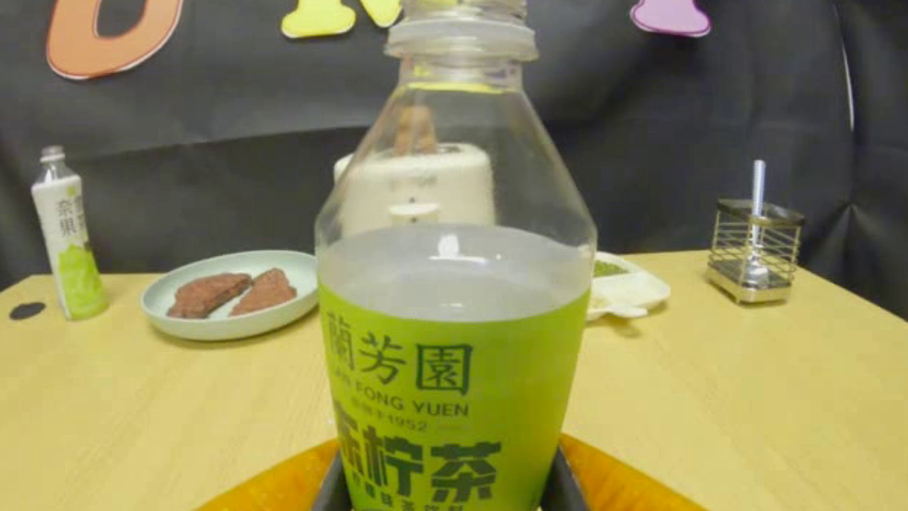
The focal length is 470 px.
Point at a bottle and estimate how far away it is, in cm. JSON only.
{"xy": [454, 224], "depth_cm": 8.2}
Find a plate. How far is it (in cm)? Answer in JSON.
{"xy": [221, 326], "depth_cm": 35.8}
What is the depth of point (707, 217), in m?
0.731
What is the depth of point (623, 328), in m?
0.392
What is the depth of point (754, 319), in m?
0.388
